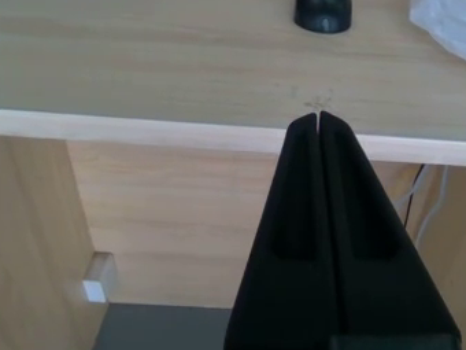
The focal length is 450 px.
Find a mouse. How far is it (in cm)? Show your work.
Position in the image: (324, 6)
Opposite edges: (295, 5), (351, 5)
Size in pixels = 351 - 295 = 56 px
Physical size ≈ 5.2 cm
Depth = focal length * physical size / size in pixels = 450 * 5.2 / 56 = 41.8 cm
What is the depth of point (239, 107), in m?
0.299
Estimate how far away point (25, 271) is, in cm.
77.9
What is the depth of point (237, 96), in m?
0.310
